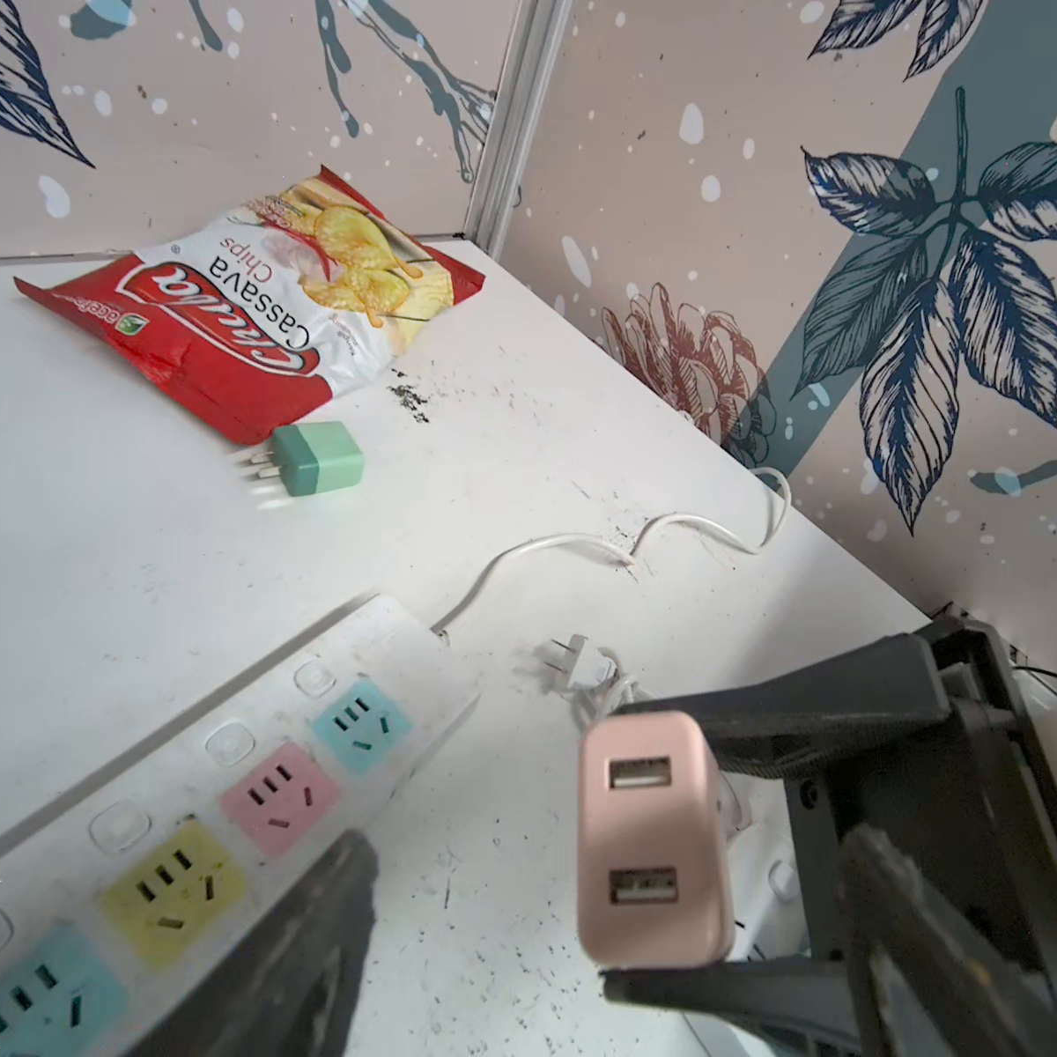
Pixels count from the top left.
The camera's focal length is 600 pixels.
If a tracker's offset is estimated x minus true x (rightward positive), and it put the estimate on the pink plug when the truth was the power strip, is the offset negative or positive? Return JSON.

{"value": "positive"}

Is the power strip lost if only the left half of the frame is kept? Return JSON.

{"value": "no"}

Tracing a straight line with your finger from the pink plug toward the pink socket, do you move right or left? Return JSON.

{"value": "left"}

